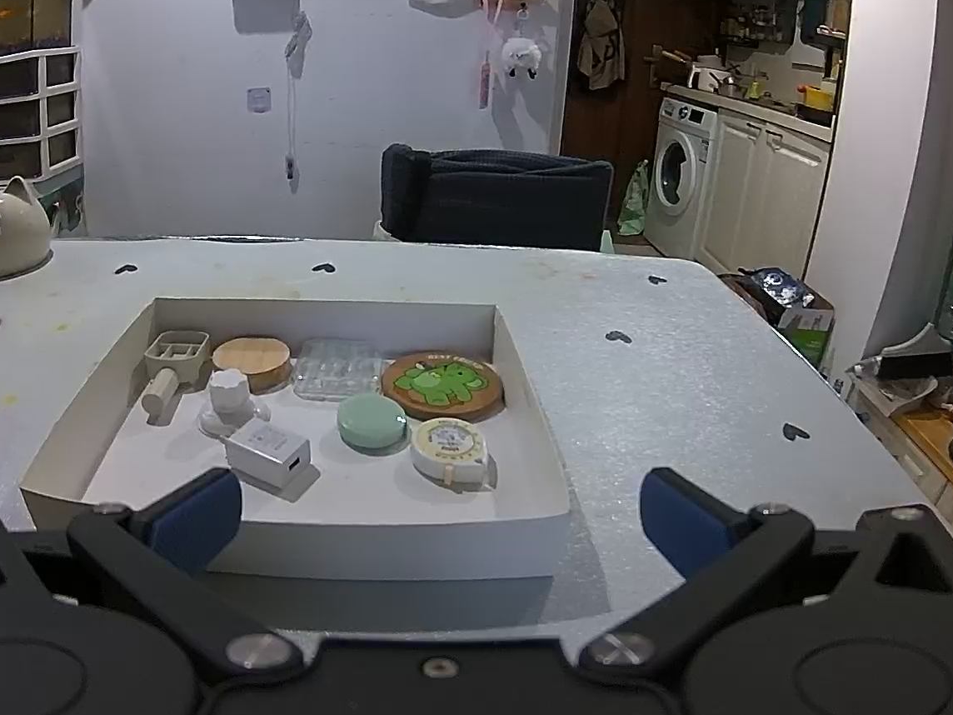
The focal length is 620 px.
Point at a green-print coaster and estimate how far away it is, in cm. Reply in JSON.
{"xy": [441, 385], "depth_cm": 49.5}
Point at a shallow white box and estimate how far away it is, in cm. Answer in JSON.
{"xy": [299, 545], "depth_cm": 30.0}
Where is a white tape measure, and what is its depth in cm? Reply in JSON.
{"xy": [449, 448], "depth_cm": 40.9}
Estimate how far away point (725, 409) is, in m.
0.505
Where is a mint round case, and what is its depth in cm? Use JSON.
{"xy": [372, 423], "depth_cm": 43.1}
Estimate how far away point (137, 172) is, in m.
1.336
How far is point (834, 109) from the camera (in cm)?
173.9
